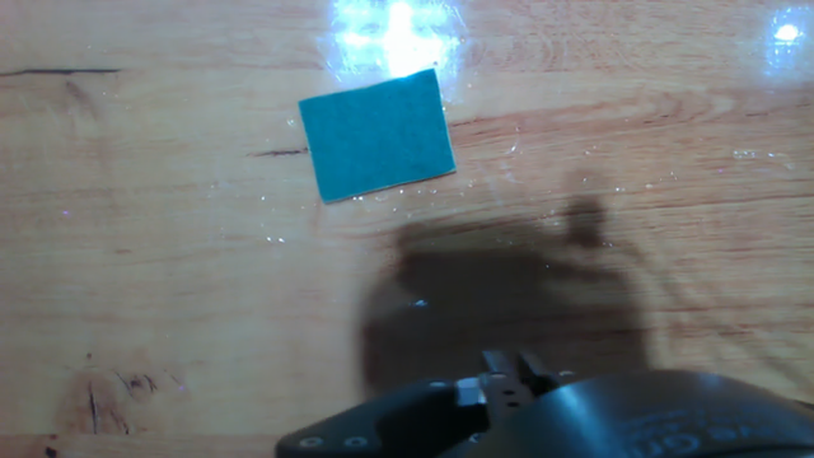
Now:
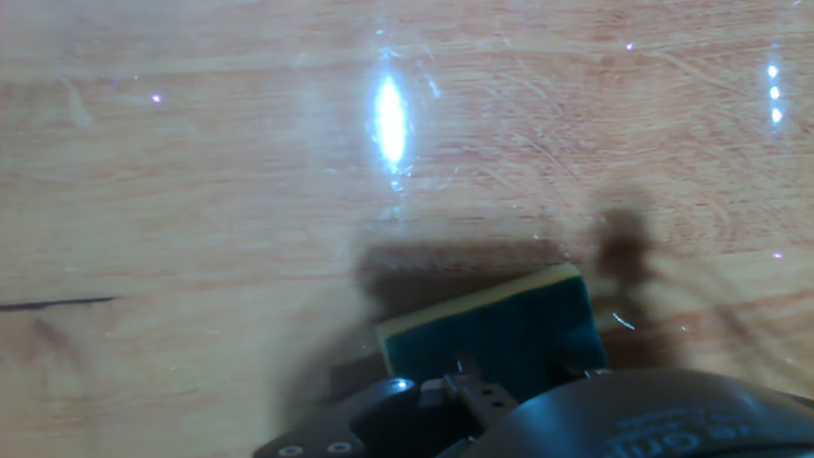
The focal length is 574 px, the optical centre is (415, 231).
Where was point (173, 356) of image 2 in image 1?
[160, 114]
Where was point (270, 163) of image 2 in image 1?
out of view
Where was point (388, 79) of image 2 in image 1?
out of view
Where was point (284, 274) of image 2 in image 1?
[237, 61]
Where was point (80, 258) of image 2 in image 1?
[97, 40]
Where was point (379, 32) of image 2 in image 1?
out of view
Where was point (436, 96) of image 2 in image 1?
out of view
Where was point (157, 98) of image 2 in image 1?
out of view
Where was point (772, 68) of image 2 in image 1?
out of view
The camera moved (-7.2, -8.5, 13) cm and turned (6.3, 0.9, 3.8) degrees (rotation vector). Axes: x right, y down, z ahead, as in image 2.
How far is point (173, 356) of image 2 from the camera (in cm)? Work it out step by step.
Match in image 1: (160, 114)
Lens distortion: small
Without the rotation = (160, 114) rotated by (-6.3, -0.9, -3.8) degrees = (148, 195)
Disparity in y = 195 - 356 = -161 px
Pixels from centre = 195 - 231 = -36 px
Depth = (focal length * move down - pixels from centre * move ahead) / disparity = (574 * (-8.5) - (-36) * 13) / (-161) = (-4879 - (-468)) / (-161) = -4411 / (-161) = 27.4 cm
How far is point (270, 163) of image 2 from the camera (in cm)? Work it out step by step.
Match in image 1: out of view, so can't triangulate
Estimated depth ≈ 27.2 cm
